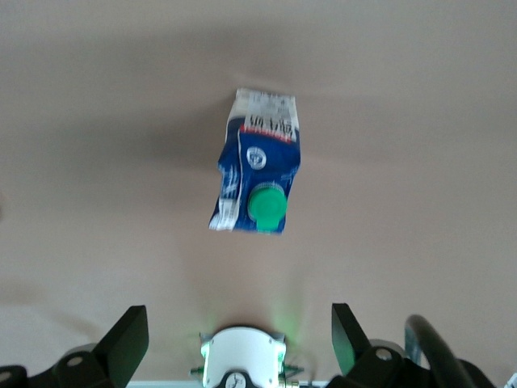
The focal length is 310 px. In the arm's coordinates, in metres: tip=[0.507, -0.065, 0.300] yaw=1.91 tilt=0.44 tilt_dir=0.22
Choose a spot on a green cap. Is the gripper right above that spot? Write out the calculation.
Green cap: pixel (268, 201)
Going straight down, the gripper lands at: (252, 202)
Offset right in the image ≈ 0.013 m
Offset up in the image ≈ 0.000 m
Image right, in the arm's axes = (cos(yaw), sin(yaw)) = (cos(1.91), sin(1.91)) = (-0.333, 0.943)
Image up, in the arm's axes = (-sin(yaw), cos(yaw)) = (-0.943, -0.333)
Move = offset right * image right + offset up * image up = 0.013 * (-0.333, 0.943) + 0.000 * (-0.943, -0.333) = (-0.004, 0.012) m
Target = tip + move = (0.507, -0.065) + (-0.004, 0.012) = (0.503, -0.053) m
Distance to move = sqrt((-0.004)^2 + 0.012^2) = 0.013 m
Lined up (within 0.02 m)? 0.013 < 0.02, so yes
